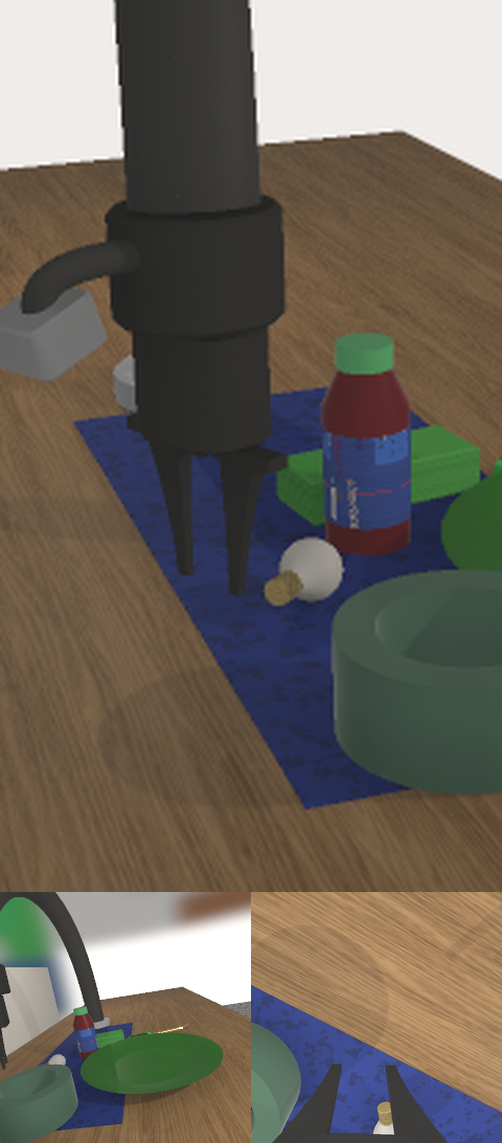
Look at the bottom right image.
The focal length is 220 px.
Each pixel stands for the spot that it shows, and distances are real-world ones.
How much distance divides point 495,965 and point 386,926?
0.285 ft

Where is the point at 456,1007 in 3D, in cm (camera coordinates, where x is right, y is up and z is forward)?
(6.4, 0.8, 17.9)

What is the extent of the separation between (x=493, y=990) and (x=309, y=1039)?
15.5 cm

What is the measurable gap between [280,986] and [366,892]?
96mm

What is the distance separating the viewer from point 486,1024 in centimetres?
18.4

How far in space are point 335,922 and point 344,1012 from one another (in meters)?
0.068

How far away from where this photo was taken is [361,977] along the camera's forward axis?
0.557 feet

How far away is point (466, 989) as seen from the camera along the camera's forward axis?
175 mm

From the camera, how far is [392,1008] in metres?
0.178

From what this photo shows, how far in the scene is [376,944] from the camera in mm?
162

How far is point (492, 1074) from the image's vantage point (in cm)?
19.9

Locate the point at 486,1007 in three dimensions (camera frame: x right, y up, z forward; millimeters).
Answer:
(88, 8, 180)

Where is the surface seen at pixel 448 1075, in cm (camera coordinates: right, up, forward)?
(6.4, -5.2, 19.8)

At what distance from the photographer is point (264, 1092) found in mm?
142

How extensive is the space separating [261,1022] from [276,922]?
8.1cm

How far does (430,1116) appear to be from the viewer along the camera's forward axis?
210 mm

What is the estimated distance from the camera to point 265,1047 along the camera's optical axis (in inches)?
6.35
